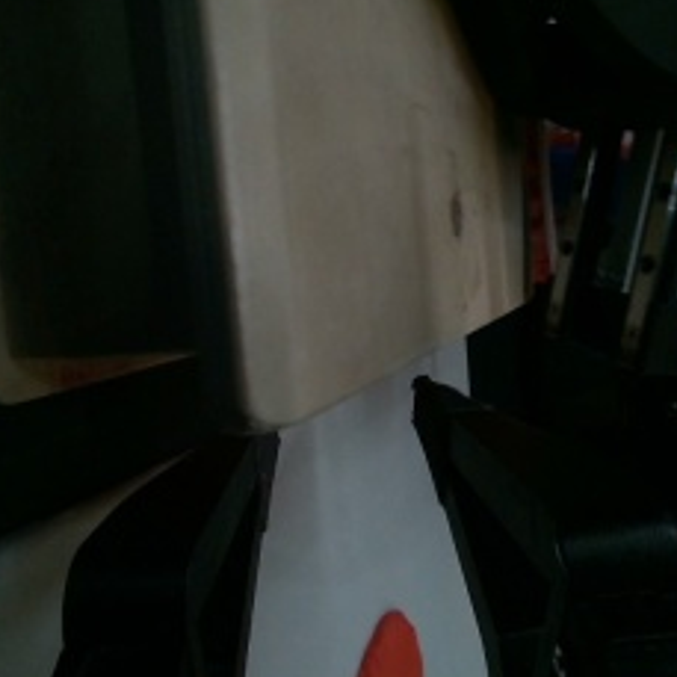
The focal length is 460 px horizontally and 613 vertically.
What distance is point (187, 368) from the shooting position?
0.16 metres

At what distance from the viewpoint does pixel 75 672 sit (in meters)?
0.07

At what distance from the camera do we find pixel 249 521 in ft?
0.38

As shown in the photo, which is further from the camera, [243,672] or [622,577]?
[243,672]

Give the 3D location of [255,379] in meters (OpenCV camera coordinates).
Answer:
(-0.012, 0.005, 0.069)

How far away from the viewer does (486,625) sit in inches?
4.14

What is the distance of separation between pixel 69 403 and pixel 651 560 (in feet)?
0.44

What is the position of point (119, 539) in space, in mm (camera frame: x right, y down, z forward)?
(-36, 25, 76)

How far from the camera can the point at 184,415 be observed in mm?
154

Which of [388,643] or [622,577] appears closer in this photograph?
[622,577]

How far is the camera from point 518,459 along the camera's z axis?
0.09 meters

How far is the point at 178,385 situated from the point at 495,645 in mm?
109

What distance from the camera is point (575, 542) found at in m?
0.07

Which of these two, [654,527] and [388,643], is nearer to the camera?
[654,527]

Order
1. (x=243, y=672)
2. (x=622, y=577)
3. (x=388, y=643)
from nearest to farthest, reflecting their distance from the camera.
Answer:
(x=622, y=577)
(x=243, y=672)
(x=388, y=643)

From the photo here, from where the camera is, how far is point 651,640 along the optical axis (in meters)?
0.07

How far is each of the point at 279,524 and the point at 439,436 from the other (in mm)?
96

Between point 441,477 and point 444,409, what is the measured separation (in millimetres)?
16

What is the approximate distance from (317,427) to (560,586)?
0.15 meters

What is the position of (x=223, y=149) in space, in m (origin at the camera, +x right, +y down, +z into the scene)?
(-0.016, -0.020, 0.065)

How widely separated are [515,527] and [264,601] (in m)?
0.13

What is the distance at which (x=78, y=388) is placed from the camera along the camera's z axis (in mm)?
126

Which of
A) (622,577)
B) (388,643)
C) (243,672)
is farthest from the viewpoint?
(388,643)
